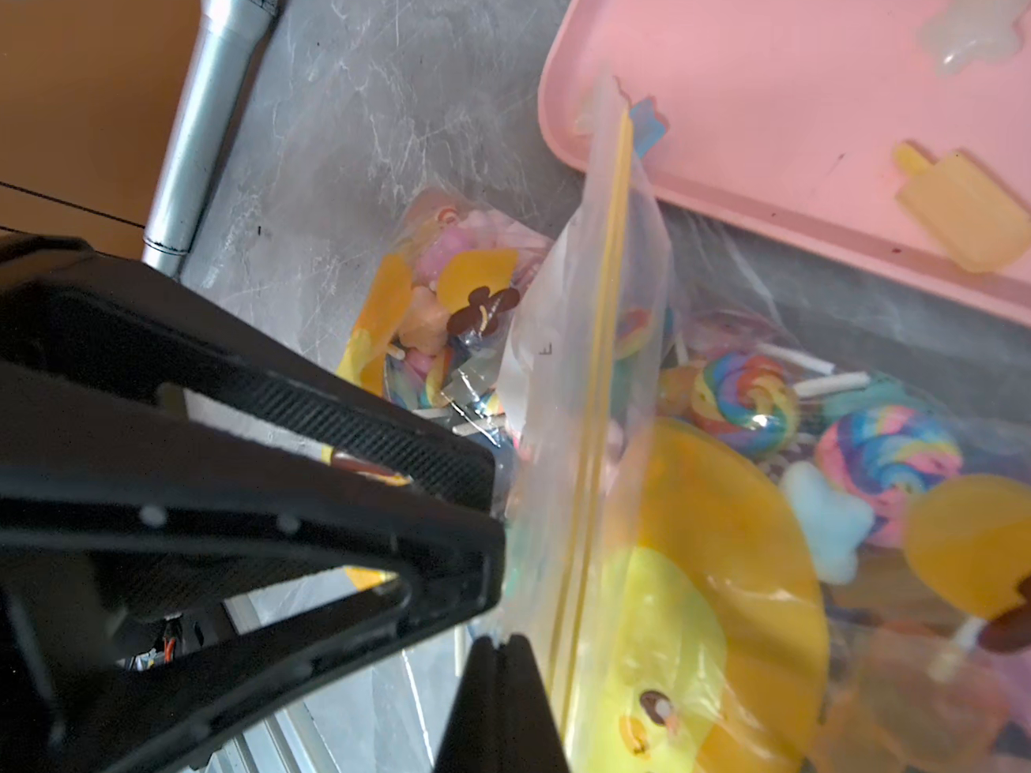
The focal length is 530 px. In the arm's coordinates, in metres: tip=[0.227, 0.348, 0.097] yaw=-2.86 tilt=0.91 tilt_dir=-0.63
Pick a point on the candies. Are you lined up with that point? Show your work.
Candies: at (743, 392)
Spot straight below the gripper: (559, 642)
Error right in the picture: about 0.030 m
Error up in the picture: about 0.051 m
Picture right, in the arm's axes = (cos(yaw), sin(yaw)) = (cos(-2.86), sin(-2.86)) = (-0.961, -0.278)
Picture up, in the arm's axes = (-sin(yaw), cos(yaw)) = (0.278, -0.961)
Move = error right * picture right + error up * picture up = 0.030 * (-0.961, -0.278) + 0.051 * (0.278, -0.961) = (-0.015, -0.057) m
New position = tip + move = (0.227, 0.348) + (-0.015, -0.057) = (0.212, 0.291) m
Distance to move = sqrt((-0.015)^2 + (-0.057)^2) = 0.059 m
Lined up (within 0.02 m)? 0.059 >= 0.02, so no
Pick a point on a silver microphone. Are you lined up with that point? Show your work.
Silver microphone: at (214, 88)
Spot straight below the gripper: (559, 642)
Error right in the picture: about -0.301 m
Error up in the picture: about 0.284 m
Picture right, in the arm's axes = (cos(yaw), sin(yaw)) = (cos(-2.86), sin(-2.86)) = (-0.961, -0.278)
Picture up, in the arm's axes = (-sin(yaw), cos(yaw)) = (0.278, -0.961)
Move = error right * picture right + error up * picture up = -0.301 * (-0.961, -0.278) + 0.284 * (0.278, -0.961) = (0.368, -0.189) m
New position = tip + move = (0.227, 0.348) + (0.368, -0.189) = (0.595, 0.159) m
Distance to move = sqrt(0.368^2 + (-0.189)^2) = 0.414 m
Lined up (within 0.02 m)? 0.414 >= 0.02, so no
